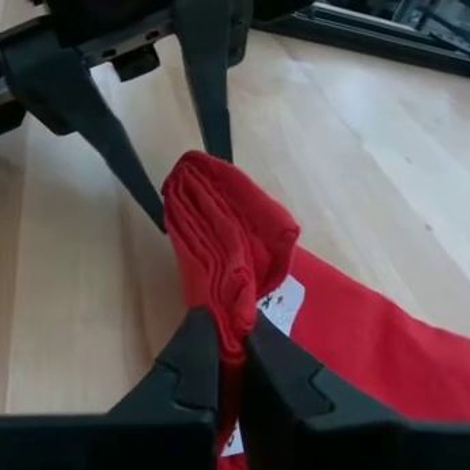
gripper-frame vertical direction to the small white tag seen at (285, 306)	Down.
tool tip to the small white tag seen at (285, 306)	8 centimeters.
